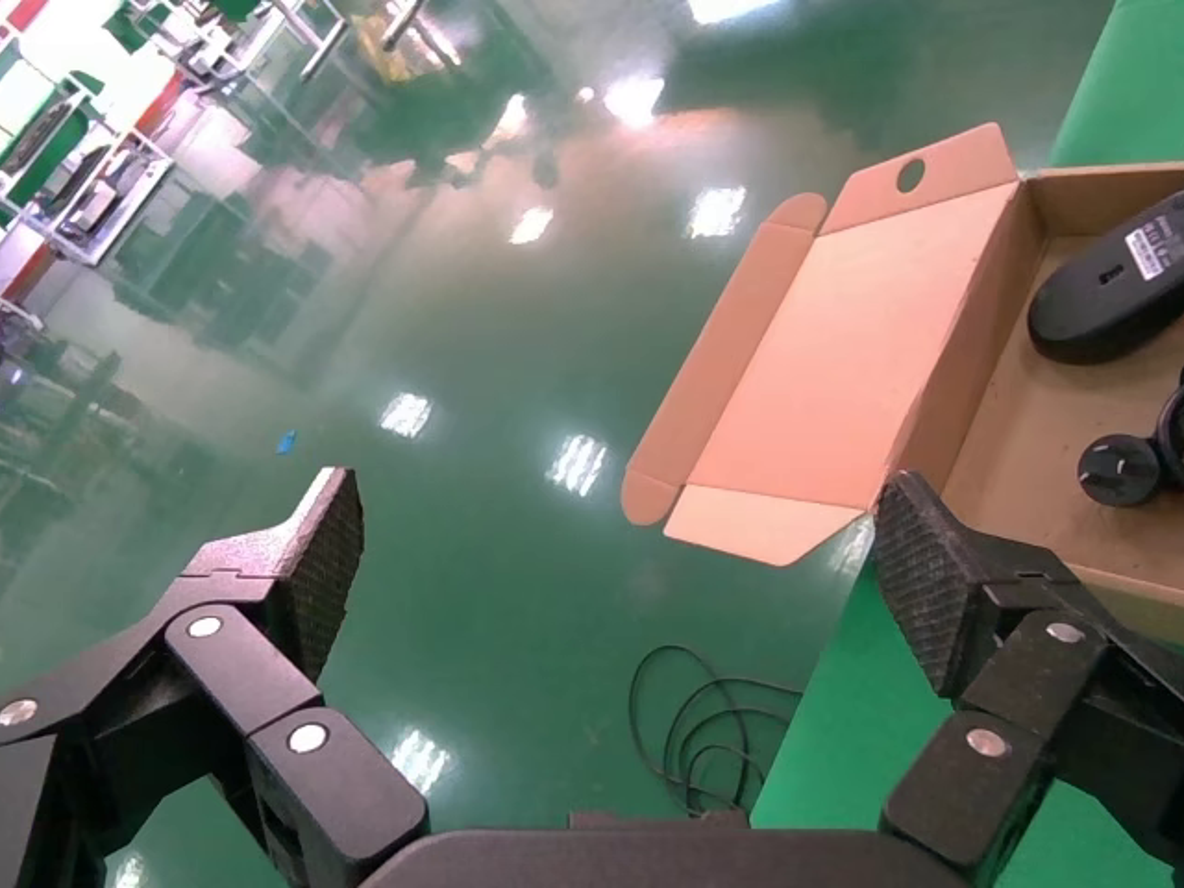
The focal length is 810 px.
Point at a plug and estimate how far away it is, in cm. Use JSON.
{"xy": [1120, 291], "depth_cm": 41.9}
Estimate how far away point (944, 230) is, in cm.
50.6
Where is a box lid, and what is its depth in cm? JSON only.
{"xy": [772, 448], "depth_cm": 51.7}
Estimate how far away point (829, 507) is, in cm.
45.0
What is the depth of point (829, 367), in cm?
52.0
